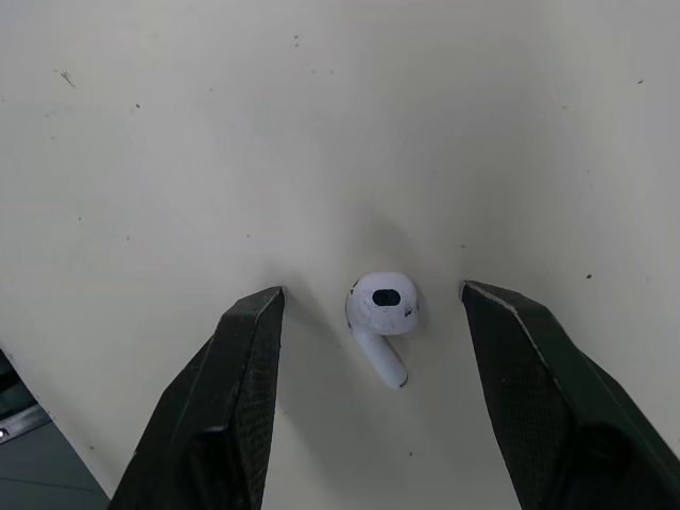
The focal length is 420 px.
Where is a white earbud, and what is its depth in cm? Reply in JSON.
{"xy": [380, 307], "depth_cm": 9.9}
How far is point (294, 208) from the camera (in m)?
0.099
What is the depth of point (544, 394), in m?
0.065
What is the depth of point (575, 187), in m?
0.098
